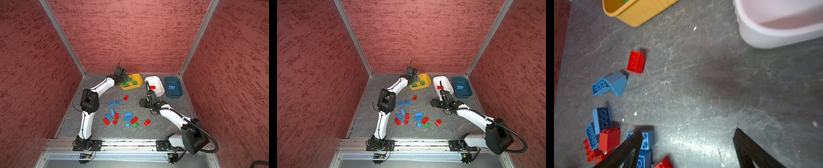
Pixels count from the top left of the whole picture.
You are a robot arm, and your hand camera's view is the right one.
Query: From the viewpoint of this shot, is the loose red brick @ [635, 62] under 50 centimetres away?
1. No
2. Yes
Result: 2
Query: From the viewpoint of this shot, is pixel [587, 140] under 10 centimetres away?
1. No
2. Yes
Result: 1
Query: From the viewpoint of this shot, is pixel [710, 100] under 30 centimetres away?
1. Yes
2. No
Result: 1
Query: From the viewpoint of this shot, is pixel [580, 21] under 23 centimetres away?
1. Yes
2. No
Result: 2
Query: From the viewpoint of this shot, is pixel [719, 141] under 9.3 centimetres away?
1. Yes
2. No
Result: 2
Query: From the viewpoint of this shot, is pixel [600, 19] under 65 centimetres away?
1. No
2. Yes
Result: 2
